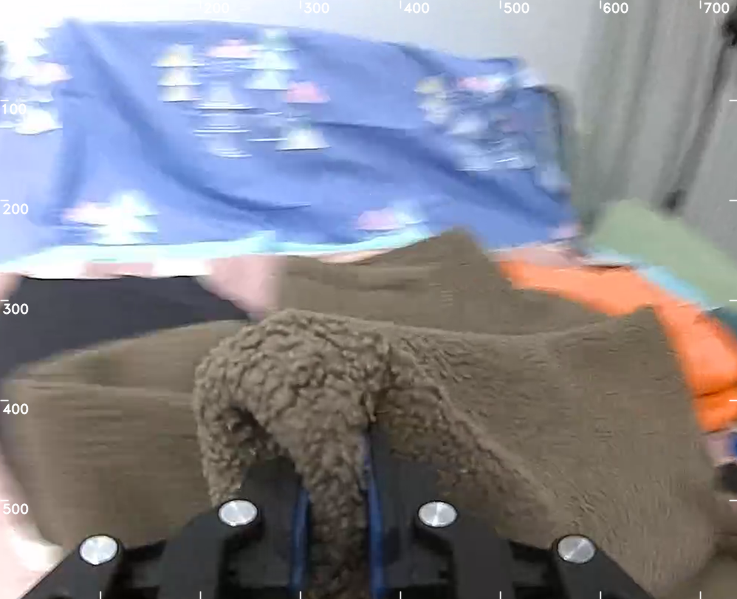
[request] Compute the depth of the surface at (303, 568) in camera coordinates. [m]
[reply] Around 0.065 m.
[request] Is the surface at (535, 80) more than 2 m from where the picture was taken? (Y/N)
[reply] N
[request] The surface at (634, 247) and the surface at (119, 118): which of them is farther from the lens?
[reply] I think the surface at (634, 247).
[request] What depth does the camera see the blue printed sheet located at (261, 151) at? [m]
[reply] 0.897 m, roughly.
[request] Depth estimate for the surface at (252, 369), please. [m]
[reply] About 0.100 m.
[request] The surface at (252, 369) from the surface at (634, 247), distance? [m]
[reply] Roughly 1.292 m.
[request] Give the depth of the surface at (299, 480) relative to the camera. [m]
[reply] Approximately 0.086 m.
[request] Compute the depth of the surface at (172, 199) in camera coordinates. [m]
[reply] It's about 0.826 m away.
